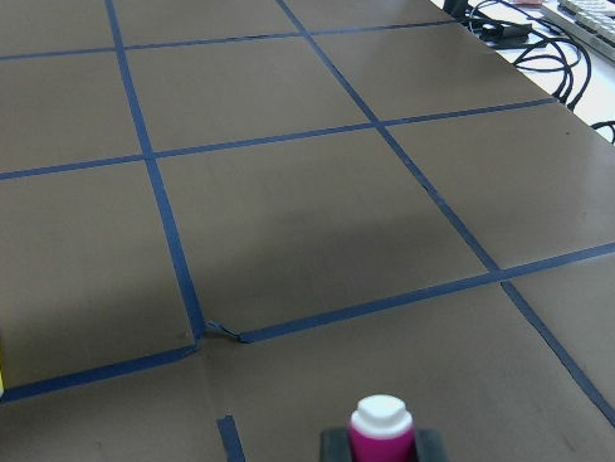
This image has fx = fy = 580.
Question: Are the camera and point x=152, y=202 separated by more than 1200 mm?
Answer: No.

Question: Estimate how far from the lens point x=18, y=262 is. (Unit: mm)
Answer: 454 mm.

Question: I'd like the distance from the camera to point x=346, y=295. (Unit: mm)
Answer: 441 mm.

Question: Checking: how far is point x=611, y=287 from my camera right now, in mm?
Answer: 457 mm.

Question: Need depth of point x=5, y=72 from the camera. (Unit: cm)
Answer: 67.8 cm.

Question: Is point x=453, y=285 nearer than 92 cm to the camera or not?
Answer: Yes.

